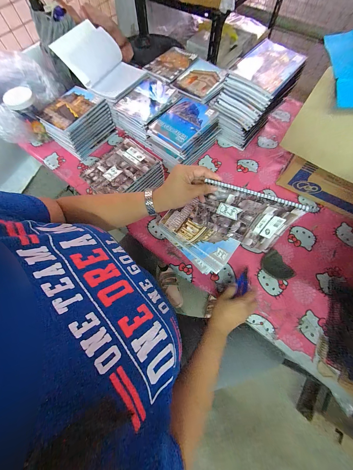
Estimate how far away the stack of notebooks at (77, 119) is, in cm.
71.2
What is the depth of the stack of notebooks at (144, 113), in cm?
71.9
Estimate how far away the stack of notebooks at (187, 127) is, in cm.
67.0
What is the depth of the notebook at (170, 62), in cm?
75.2
